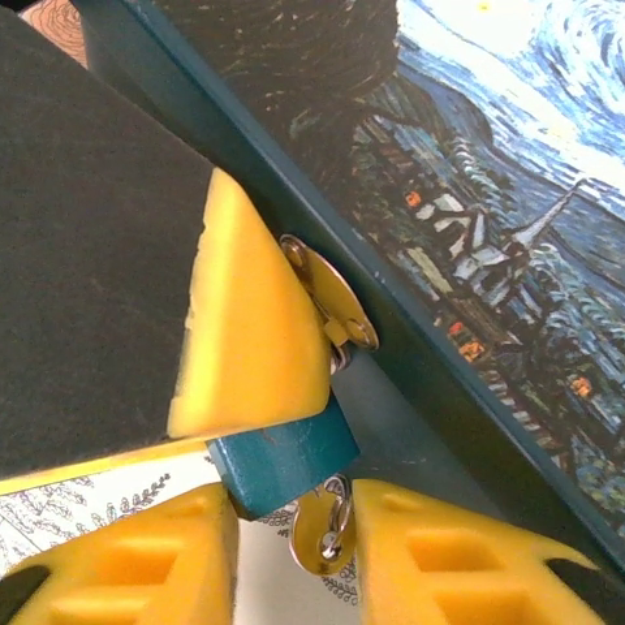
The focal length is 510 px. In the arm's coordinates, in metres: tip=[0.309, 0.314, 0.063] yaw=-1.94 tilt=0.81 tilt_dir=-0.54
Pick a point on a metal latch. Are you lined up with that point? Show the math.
Metal latch: at (345, 319)
Going straight down, the gripper lands at: (294, 505)
Gap right in the image ~ 0.004 m
Gap up in the image ~ 0.028 m
Image right, in the arm's axes = (cos(yaw), sin(yaw)) = (cos(-1.94), sin(-1.94)) = (-0.361, -0.933)
Image up, in the arm's axes = (-sin(yaw), cos(yaw)) = (0.933, -0.361)
Move = gap right * image right + gap up * image up = 0.004 * (-0.361, -0.933) + 0.028 * (0.933, -0.361) = (0.025, -0.014) m
Goal = tip + move = (0.309, 0.314) + (0.025, -0.014) = (0.334, 0.300) m
Length of the move = sqrt(0.025**2 + (-0.014)**2) = 0.029 m
Lined up (within 0.02 m)? 0.029 >= 0.02, so no
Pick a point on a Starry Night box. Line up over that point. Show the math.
Starry Night box: at (485, 159)
Going straight down, the gripper lands at: (294, 505)
Gap right in the image ~ 0.031 m
Gap up in the image ~ 0.058 m
Image right, in the arm's axes = (cos(yaw), sin(yaw)) = (cos(-1.94), sin(-1.94)) = (-0.361, -0.933)
Image up, in the arm's axes = (-sin(yaw), cos(yaw)) = (0.933, -0.361)
Move = gap right * image right + gap up * image up = 0.031 * (-0.361, -0.933) + 0.058 * (0.933, -0.361) = (0.043, -0.050) m
Goal = tip + move = (0.309, 0.314) + (0.043, -0.050) = (0.352, 0.264) m
Length of the move = sqrt(0.043**2 + (-0.050)**2) = 0.066 m
Lined up before moving (within 0.02 m)? 0.066 >= 0.02, so no
